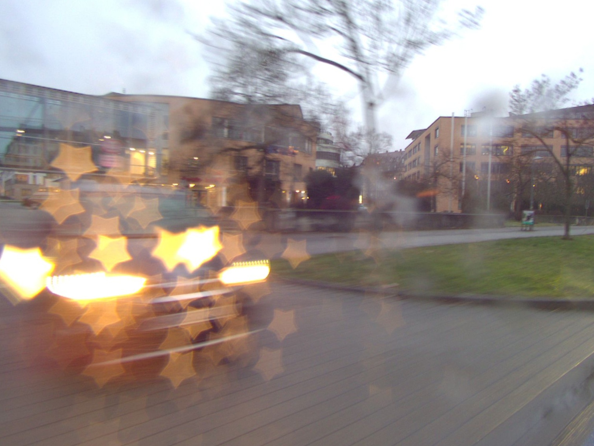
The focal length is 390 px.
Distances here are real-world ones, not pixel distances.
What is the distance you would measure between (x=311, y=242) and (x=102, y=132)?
919 centimetres

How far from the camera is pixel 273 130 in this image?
1844 centimetres

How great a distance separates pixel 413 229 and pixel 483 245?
250 inches

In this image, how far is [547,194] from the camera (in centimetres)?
4021

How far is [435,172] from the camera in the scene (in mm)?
30893

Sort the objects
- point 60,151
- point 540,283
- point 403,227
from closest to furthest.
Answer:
point 540,283 < point 60,151 < point 403,227

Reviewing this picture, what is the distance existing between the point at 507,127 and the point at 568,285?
39.3 ft

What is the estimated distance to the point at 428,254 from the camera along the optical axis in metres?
9.95

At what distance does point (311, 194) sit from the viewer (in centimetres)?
2654

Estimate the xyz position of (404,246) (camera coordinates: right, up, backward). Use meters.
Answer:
(3.13, -0.66, -11.29)

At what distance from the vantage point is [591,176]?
1973 inches

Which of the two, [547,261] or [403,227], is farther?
[403,227]

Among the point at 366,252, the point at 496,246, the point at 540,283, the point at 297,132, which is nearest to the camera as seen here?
the point at 540,283

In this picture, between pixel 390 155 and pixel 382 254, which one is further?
pixel 390 155

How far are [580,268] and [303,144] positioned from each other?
575 inches

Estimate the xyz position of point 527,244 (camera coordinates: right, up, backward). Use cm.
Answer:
(821, -73, -1371)

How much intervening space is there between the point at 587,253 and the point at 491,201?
25.9m

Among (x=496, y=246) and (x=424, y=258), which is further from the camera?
(x=496, y=246)

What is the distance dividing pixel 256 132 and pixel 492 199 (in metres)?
28.6

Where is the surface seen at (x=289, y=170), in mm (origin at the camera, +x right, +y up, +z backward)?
(-409, 2742, -21387)

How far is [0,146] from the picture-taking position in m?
37.2

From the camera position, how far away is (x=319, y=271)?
7079mm

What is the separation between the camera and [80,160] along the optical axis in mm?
14621
